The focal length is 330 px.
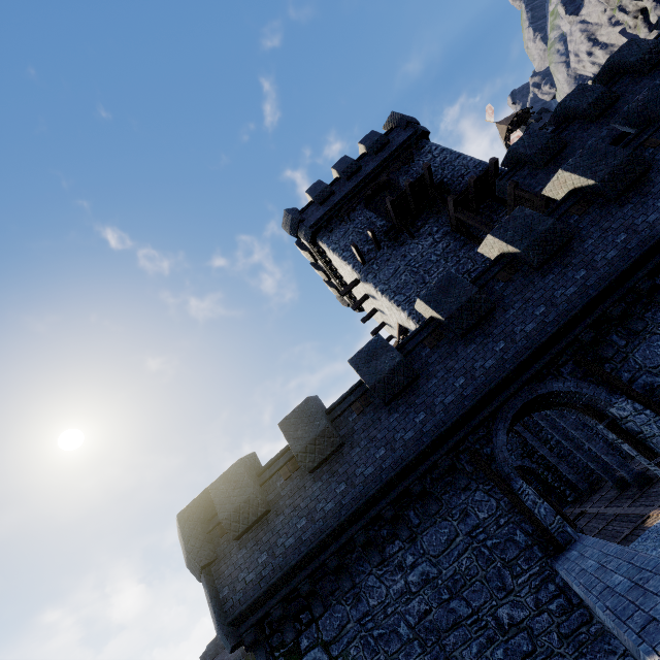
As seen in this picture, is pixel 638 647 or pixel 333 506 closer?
pixel 638 647

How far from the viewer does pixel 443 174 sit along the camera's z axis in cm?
1983

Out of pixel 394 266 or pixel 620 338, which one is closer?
pixel 620 338

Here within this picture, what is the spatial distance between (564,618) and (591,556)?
2.60 meters

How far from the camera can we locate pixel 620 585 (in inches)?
152

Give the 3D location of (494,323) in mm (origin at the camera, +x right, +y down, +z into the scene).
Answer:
(4790, -195, 9609)

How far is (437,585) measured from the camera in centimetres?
791

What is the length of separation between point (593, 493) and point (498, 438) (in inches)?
625

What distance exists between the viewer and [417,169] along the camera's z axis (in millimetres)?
20969

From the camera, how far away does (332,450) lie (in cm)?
966

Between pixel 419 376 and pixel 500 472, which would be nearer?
pixel 500 472

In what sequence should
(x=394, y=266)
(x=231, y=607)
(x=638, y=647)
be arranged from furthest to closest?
1. (x=394, y=266)
2. (x=231, y=607)
3. (x=638, y=647)

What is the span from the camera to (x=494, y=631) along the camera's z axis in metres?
7.17

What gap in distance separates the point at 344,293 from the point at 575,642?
16286 mm

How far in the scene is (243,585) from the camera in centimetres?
929

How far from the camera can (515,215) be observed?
10297 millimetres

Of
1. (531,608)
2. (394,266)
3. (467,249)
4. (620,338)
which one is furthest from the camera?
(394,266)

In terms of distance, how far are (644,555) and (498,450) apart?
14.7 ft

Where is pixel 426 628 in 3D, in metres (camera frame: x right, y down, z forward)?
(2.24, 6.92, 7.65)

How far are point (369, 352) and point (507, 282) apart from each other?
468cm

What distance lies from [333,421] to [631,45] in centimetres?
2100

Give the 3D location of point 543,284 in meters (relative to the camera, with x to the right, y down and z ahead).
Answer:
(6.17, -1.32, 9.52)

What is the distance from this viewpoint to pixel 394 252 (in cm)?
1880
